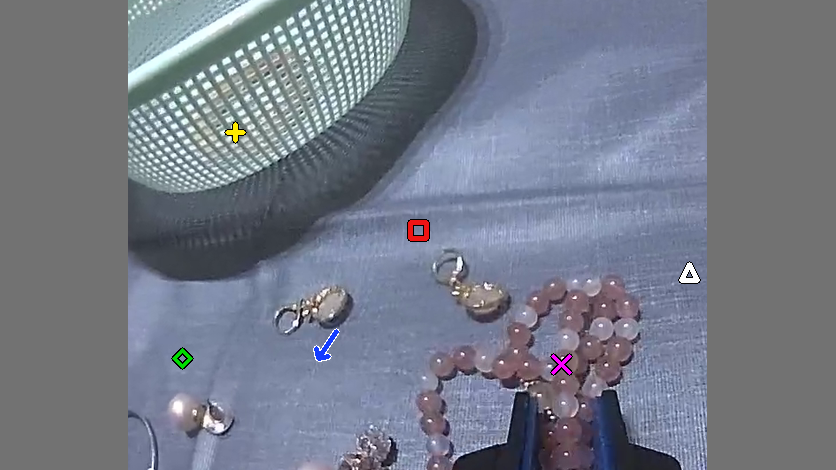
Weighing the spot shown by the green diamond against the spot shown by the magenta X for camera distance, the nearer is the spot shown by the magenta X.
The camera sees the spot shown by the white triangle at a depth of 13.1 centimetres.
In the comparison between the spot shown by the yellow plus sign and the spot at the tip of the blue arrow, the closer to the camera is the spot at the tip of the blue arrow.
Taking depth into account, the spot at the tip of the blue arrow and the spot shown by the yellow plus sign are 8.8 centimetres apart.
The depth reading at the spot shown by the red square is 17.5 centimetres.
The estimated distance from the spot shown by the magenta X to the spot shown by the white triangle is 4.3 centimetres.
